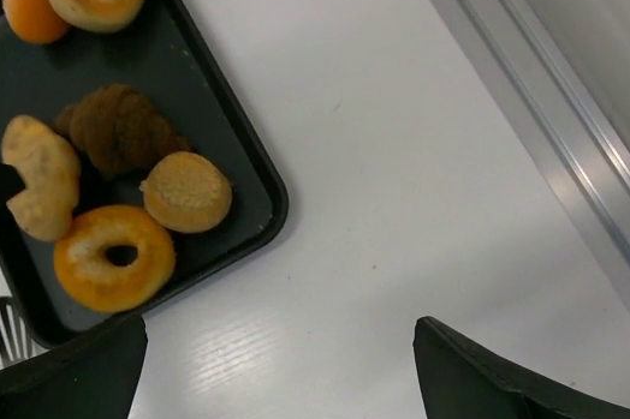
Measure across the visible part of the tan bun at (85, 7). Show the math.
Actual size ≈ 6.9 cm
Endpoints: (53, 7), (140, 7)
Apparent size = 140 − 53 = 87 px
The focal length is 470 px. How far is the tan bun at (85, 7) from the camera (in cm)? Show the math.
Distance = focal length × actual size ÷ apparent size = 470 × 6.9 ÷ 87 = 37.3 cm
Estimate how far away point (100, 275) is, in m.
0.36
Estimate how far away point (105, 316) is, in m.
0.40
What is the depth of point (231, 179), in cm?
39.4
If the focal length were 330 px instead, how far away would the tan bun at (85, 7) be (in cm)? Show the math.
Distance = focal length × actual size ÷ apparent size = 330 × 6.9 ÷ 87 = 26.2 cm
